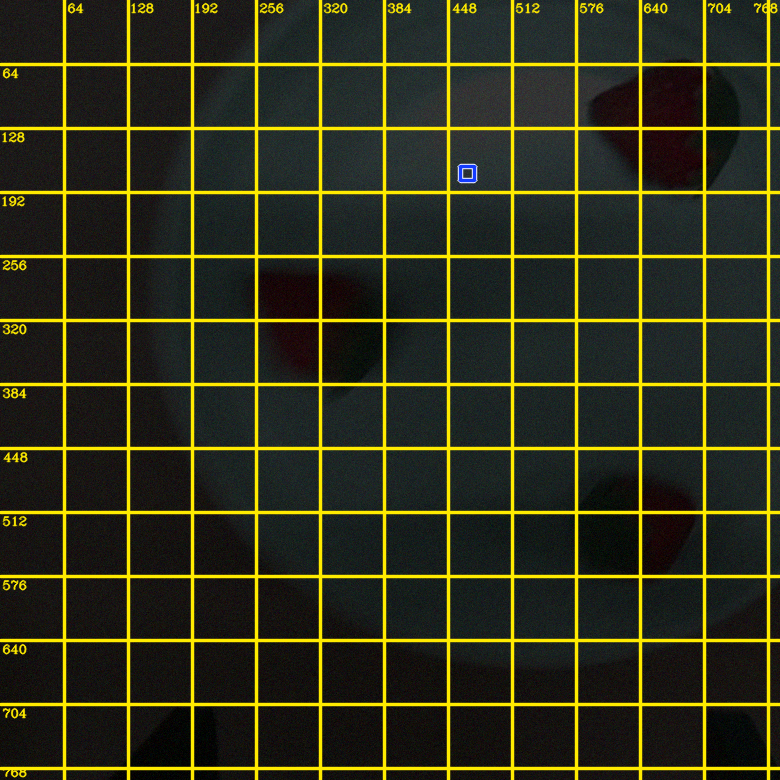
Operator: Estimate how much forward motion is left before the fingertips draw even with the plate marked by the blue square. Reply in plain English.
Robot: The remaining forward travel before the fingers are even with the plate marked by the blue square is 6.9 centimetres.
